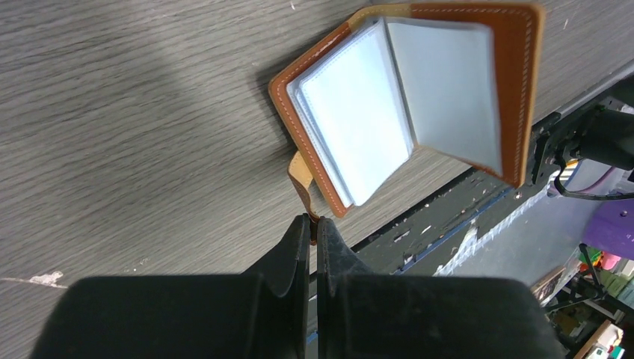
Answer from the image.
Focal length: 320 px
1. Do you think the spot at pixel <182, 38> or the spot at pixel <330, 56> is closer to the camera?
spot at pixel <182, 38>
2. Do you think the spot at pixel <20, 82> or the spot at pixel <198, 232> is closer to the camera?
spot at pixel <20, 82>
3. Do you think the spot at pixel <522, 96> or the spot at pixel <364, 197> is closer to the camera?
spot at pixel <522, 96>
